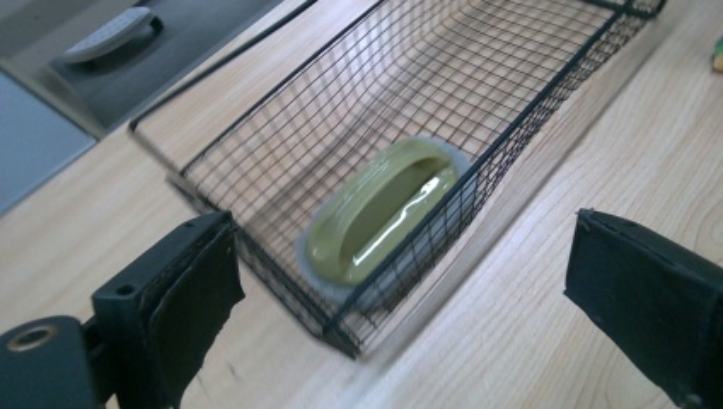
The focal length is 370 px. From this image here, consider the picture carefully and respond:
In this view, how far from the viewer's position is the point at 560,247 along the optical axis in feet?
0.774

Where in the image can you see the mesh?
(476,77)

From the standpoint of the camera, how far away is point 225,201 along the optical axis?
0.313 meters

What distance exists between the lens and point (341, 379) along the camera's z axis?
0.227 meters

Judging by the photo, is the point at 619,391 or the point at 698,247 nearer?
the point at 619,391

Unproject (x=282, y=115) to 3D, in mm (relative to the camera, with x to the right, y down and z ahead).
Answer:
(-75, -84, 348)

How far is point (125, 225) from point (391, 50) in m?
0.295

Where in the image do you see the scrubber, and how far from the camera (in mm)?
(384, 212), 229 mm

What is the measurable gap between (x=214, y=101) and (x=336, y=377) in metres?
0.300

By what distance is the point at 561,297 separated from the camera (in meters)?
0.222

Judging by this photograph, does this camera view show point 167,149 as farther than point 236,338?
Yes

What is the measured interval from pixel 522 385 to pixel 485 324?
37 millimetres

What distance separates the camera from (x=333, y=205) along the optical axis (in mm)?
234

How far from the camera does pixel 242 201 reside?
30.8 cm

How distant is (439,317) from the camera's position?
232 mm

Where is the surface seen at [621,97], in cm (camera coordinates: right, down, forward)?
(19.7, -8.1, 27.8)

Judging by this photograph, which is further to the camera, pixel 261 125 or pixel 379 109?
pixel 261 125

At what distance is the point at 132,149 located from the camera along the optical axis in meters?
0.380

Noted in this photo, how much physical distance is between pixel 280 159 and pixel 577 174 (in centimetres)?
23.1
